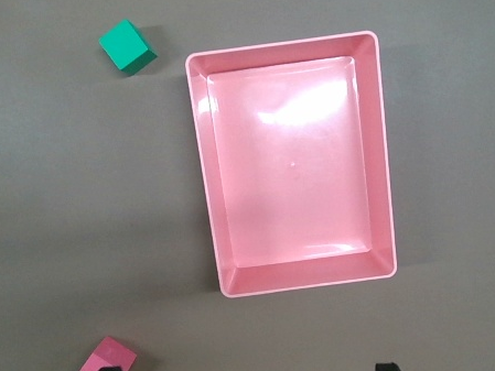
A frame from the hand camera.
If you rescaled a life-size picture of the pink tray at (291, 126) to the real size of the green cube at (129, 51), would it get bigger?
=> No.
Would recording the width of the pink tray at (291, 126) in place of the width of the green cube at (129, 51) underestimate or overestimate the true width of the green cube at (129, 51)?
=> Overestimate.
Suppose the green cube at (129, 51) gets nudged to the left in the picture; would it end up more centred?
=> No.
